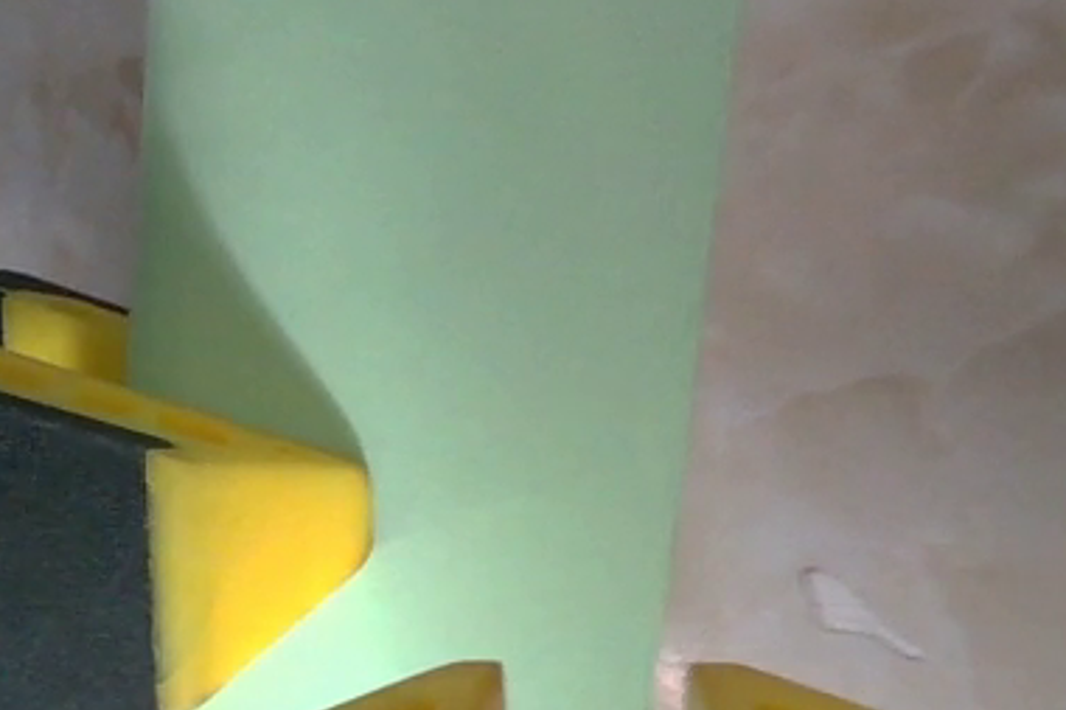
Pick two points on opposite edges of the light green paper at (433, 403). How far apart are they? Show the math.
True size ≈ 8.1 cm
Edges: (137, 382), (689, 422)
Size in pixels = √((689 − 137)² + (422 − 382)²) = 553 px
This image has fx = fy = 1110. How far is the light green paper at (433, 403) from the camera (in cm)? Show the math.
Distance = focal length × true size ÷ size in pixels = 1110 × 8.1 ÷ 553 = 16.3 cm
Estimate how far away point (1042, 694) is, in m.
0.126
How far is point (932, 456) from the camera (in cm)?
13.2
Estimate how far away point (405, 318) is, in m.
0.161
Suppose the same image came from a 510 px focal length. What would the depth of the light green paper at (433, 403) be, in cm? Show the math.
Distance = focal length × true size ÷ size in pixels = 510 × 8.1 ÷ 553 = 7.5 cm
